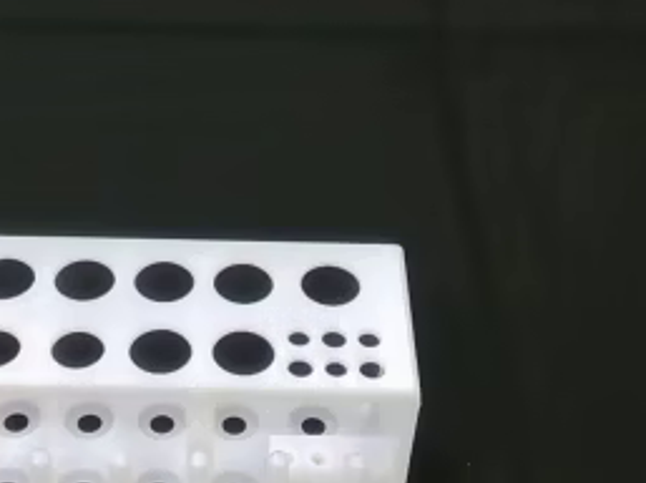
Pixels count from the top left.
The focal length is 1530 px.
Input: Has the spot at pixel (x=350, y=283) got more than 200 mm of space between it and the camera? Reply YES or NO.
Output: YES
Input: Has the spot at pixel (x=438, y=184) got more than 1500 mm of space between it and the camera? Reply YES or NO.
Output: NO
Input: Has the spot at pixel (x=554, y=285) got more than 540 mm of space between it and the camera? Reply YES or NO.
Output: YES
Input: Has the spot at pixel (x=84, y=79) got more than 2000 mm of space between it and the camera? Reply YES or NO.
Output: NO
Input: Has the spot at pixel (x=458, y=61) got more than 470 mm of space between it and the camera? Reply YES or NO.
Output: YES
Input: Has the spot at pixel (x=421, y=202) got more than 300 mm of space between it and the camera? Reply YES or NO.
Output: YES
